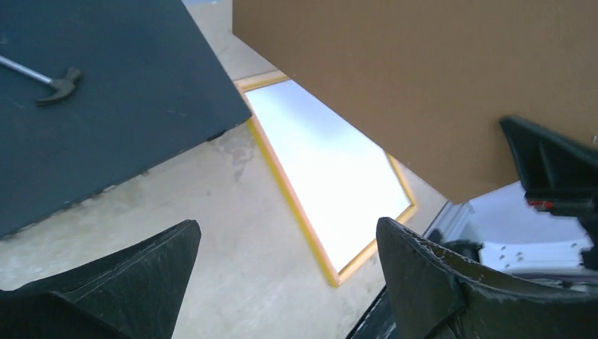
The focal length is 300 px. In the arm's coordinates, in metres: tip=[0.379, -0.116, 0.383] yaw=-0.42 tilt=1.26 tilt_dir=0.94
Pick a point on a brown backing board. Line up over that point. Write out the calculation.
Brown backing board: pixel (438, 65)
Where the gripper would land: (160, 266)
Offset right in the image ≈ 0.170 m
Offset up in the image ≈ 0.174 m
Image right, in the arm's axes = (cos(yaw), sin(yaw)) = (cos(-0.42), sin(-0.42)) = (0.913, -0.408)
Image up, in the arm's axes = (-sin(yaw), cos(yaw)) = (0.408, 0.913)
Move = offset right × image right + offset up × image up = 0.170 × (0.913, -0.408) + 0.174 × (0.408, 0.913) = (0.226, 0.090) m
Goal = tip + move = (0.379, -0.116) + (0.226, 0.090) = (0.605, -0.026) m
Length of the move = √(0.226² + 0.090²) = 0.243 m
Lined up before the move (within 0.02 m)? 0.243 ≥ 0.02, so no
